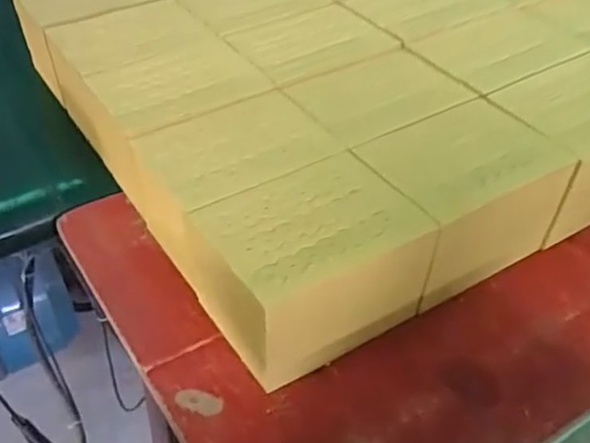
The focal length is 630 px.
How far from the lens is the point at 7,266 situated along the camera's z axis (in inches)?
39.06

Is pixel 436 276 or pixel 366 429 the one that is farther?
pixel 436 276

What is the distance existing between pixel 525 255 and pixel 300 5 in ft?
1.255

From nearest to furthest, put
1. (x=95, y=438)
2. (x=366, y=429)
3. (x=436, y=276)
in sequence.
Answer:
1. (x=366, y=429)
2. (x=436, y=276)
3. (x=95, y=438)

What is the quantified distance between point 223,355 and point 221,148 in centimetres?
18.2

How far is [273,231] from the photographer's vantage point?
1.621 feet

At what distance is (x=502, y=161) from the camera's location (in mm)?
570

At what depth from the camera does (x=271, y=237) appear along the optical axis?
0.490 m

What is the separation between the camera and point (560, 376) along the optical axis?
0.546 metres

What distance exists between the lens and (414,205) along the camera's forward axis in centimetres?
52.1

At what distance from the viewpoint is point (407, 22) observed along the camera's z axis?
753mm

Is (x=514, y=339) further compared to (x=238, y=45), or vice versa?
(x=238, y=45)

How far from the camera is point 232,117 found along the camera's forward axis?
1.962 ft

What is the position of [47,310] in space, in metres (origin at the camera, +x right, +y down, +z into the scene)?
(-0.502, 0.181, 1.238)

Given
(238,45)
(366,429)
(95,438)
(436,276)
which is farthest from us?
(95,438)

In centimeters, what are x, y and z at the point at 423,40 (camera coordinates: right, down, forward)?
(13.8, -19.7, 71.5)

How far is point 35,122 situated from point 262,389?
1.426ft

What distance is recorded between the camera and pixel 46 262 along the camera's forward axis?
49.06 inches

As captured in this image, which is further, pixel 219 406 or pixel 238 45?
pixel 238 45

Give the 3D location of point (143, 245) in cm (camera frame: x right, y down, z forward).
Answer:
(-15.1, 2.4, 61.5)

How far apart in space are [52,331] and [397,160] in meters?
0.960

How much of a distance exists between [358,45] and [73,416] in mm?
842

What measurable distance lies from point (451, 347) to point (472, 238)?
0.098m
